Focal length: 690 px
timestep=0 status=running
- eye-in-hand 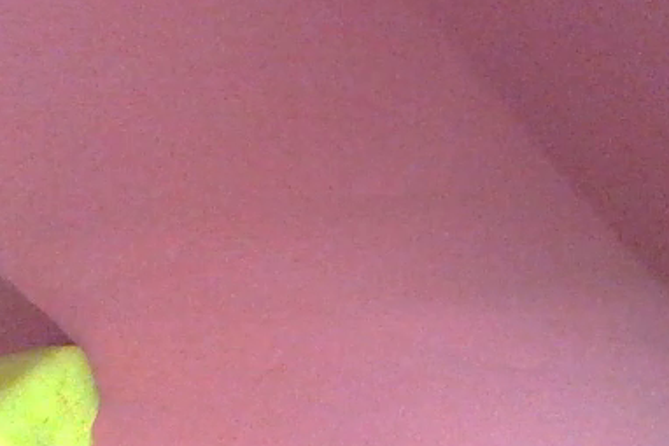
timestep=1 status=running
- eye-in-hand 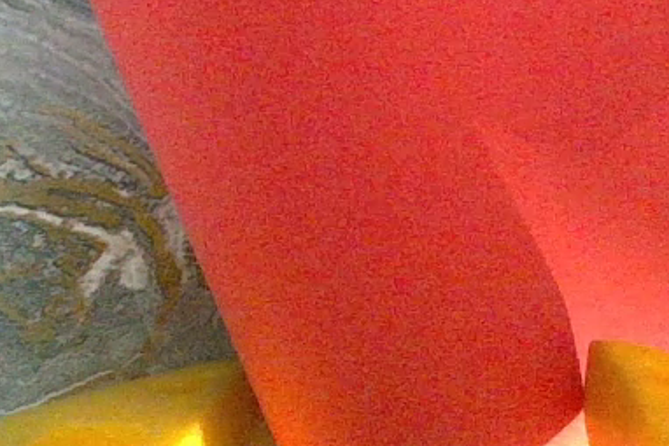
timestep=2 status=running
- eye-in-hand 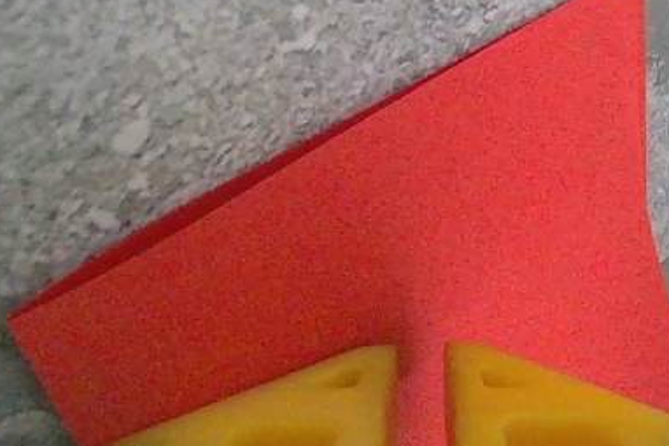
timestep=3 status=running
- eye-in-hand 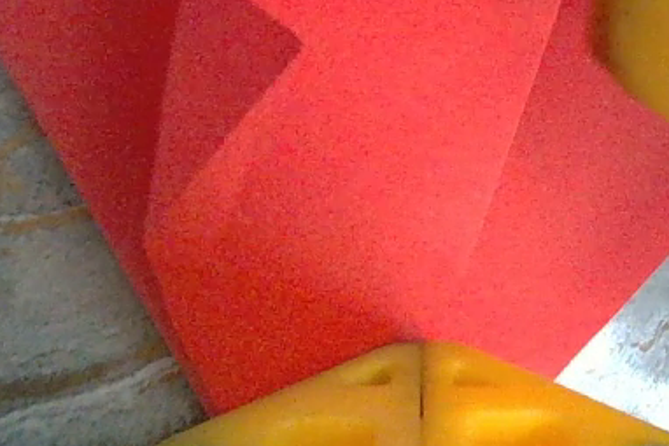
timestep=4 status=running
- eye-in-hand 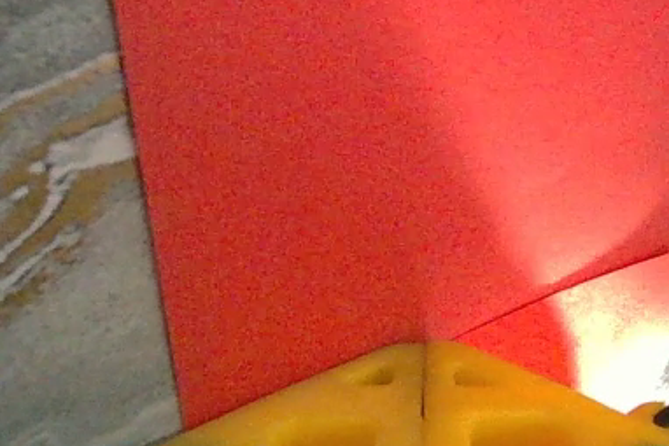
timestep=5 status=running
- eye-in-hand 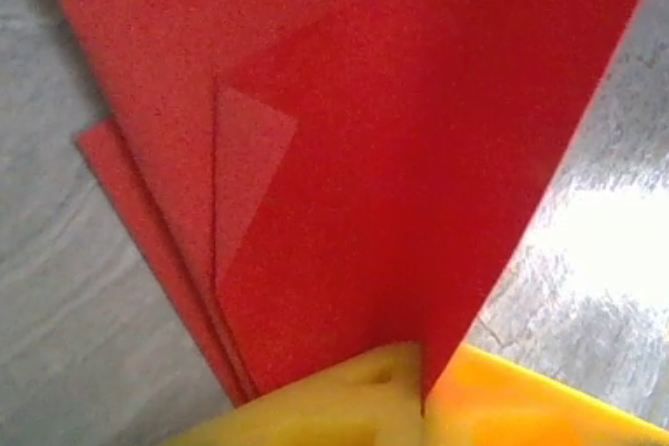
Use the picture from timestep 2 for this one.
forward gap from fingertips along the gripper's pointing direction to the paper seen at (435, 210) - 0.8cm
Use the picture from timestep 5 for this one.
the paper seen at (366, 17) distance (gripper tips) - 5.0cm
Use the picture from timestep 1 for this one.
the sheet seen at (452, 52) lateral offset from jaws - 0.4cm right
